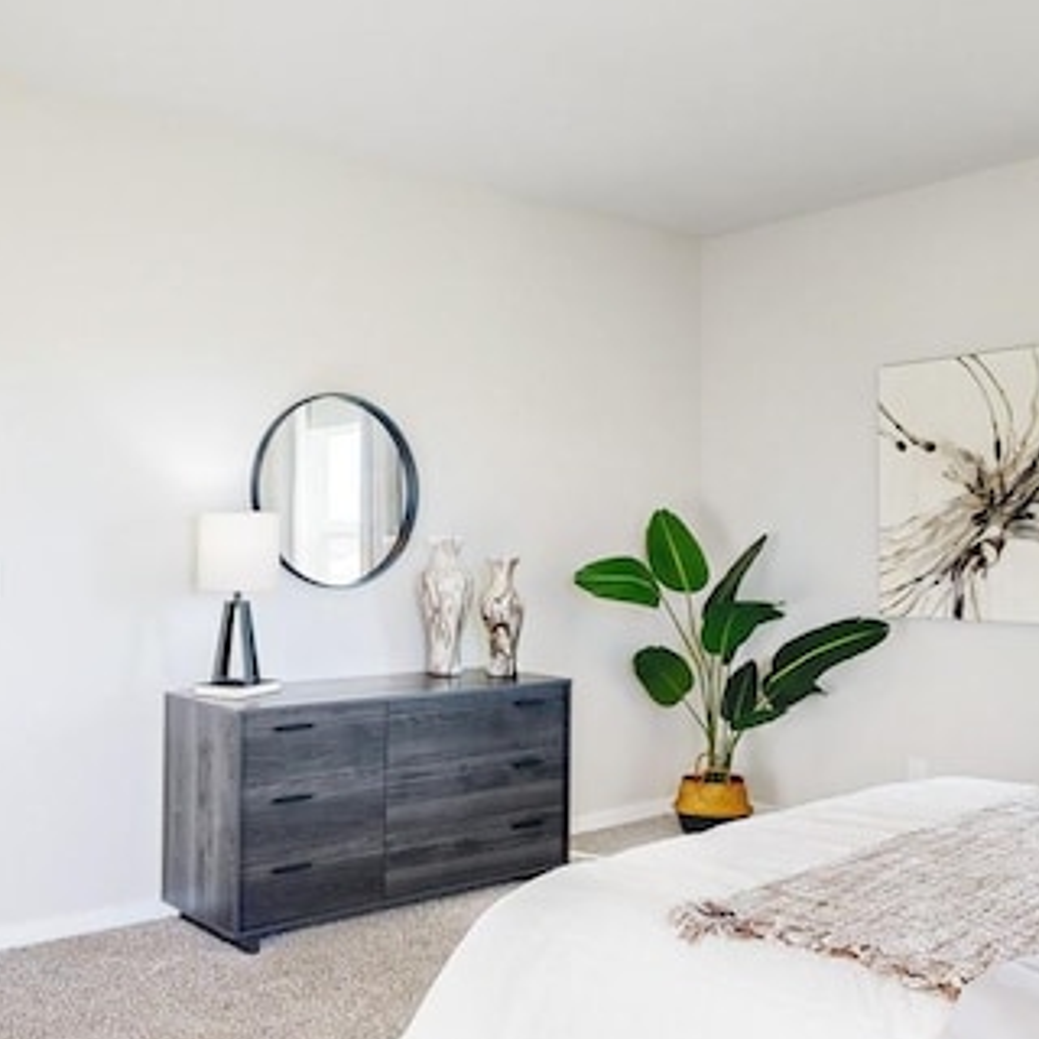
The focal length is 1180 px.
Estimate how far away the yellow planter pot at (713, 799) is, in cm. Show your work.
Edges: (673, 803), (752, 803)
Physical span ≈ 31.9 cm
Apparent span = 752 - 673 = 79 px
Depth = focal length * physical span / apparent span = 1180 * 31.9 / 79 = 476.5 cm
